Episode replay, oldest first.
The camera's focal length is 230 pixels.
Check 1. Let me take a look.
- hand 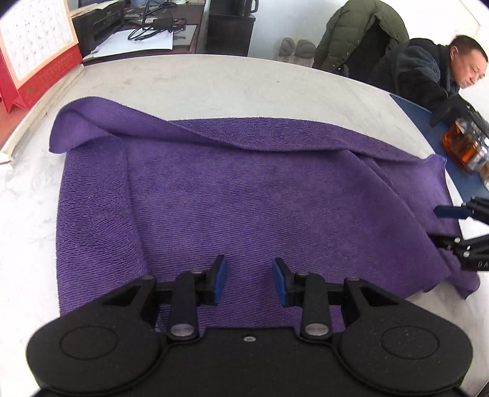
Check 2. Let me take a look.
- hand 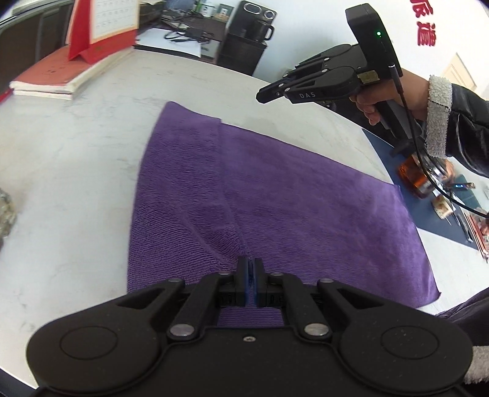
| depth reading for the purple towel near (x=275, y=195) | 11.6 inches |
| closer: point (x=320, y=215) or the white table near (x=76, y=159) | The white table near (x=76, y=159) |
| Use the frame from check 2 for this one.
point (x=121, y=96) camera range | 11.9 inches |
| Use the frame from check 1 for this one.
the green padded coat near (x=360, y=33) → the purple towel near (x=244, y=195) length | 49.2 inches |
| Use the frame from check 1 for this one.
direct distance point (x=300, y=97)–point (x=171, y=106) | 8.3 inches |
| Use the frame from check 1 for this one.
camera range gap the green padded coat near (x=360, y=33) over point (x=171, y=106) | 20.8 inches |
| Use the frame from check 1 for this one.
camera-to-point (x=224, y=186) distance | 7.5 inches |
